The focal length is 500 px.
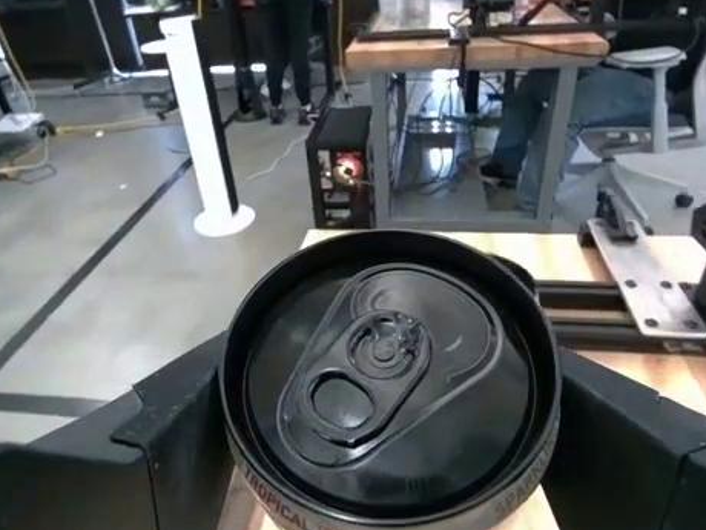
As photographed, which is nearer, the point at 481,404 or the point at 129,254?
the point at 481,404

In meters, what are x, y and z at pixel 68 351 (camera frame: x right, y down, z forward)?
(-0.998, 0.302, 1.698)

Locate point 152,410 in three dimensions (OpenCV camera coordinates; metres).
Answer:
(-0.028, 0.020, 0.067)

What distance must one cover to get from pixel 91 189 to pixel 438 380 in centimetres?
320.4

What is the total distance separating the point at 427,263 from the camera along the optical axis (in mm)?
100

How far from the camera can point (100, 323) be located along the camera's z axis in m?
1.819

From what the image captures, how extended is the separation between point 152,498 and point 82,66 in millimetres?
5134

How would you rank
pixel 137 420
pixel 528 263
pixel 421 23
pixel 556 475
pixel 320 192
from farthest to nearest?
pixel 320 192 → pixel 421 23 → pixel 528 263 → pixel 556 475 → pixel 137 420

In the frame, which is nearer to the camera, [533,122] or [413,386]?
[413,386]

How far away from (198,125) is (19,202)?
1.468 m

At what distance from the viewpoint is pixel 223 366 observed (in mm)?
84

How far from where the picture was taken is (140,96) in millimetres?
4318

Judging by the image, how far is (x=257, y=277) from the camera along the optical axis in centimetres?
200.9

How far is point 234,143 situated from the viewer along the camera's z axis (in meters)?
3.356

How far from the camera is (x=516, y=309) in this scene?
0.092 m

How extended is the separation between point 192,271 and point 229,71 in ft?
8.284

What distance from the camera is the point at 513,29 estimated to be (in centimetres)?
150.1

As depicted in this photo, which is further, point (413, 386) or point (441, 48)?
point (441, 48)

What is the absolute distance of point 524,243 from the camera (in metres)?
0.567

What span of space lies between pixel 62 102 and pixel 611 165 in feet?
14.513

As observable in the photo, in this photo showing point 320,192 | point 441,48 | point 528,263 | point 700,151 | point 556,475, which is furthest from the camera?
point 700,151

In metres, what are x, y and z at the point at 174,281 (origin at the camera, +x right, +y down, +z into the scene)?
(-0.733, 0.069, 2.012)

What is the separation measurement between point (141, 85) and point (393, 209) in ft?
11.192
